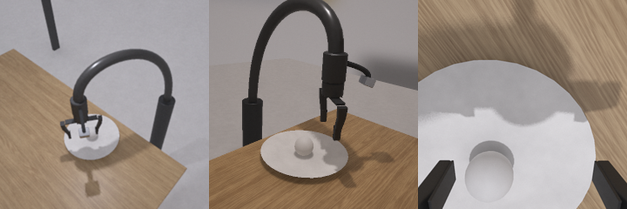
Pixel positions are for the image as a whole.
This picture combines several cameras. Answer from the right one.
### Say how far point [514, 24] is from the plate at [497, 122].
Point [514, 24] and the plate at [497, 122] are 11.6 centimeters apart.

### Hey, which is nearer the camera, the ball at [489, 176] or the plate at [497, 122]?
From the camera's viewpoint, the closer of the ball at [489, 176] and the plate at [497, 122] is the ball.

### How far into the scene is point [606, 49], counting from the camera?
From the lens, point [606, 49] is about 22.4 centimeters away.

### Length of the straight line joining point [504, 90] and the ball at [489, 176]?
The Euclidean distance from point [504, 90] to the ball at [489, 176] measures 9.5 centimeters.

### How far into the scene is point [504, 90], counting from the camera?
From the lens, point [504, 90] is about 22.5 centimeters away.

